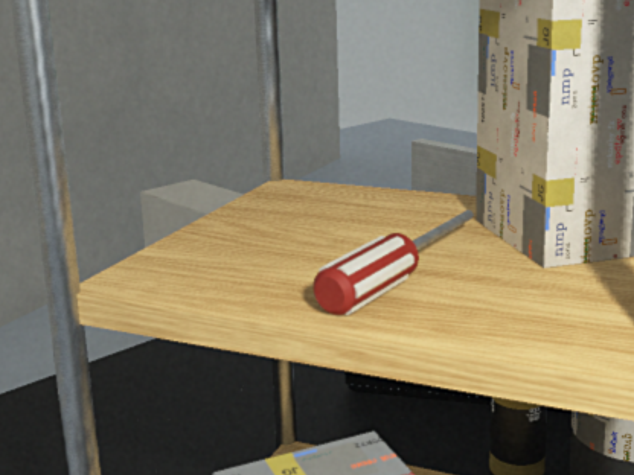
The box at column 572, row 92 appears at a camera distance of 44.6 centimeters.
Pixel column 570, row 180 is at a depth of 46.0 centimeters.
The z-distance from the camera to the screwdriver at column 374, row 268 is 42.9 centimeters.
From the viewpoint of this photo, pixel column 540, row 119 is 45.6 centimeters away.
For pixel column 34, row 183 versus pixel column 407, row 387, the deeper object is pixel column 407, row 387.
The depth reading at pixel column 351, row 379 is 83.3 centimeters.
